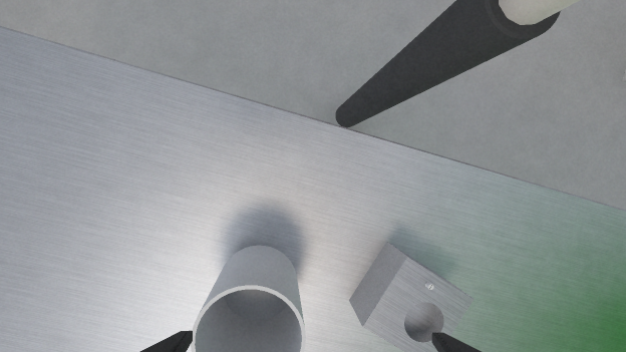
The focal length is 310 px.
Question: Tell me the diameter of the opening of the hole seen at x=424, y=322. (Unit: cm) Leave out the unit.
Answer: 4

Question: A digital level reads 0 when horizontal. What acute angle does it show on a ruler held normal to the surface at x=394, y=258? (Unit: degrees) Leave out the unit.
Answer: 0

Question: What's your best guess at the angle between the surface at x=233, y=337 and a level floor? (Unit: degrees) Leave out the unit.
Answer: 90

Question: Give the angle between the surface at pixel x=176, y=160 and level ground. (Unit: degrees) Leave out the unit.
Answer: 0

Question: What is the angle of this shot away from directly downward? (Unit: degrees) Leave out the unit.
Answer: 7

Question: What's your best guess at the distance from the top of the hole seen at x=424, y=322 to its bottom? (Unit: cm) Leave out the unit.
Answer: 2

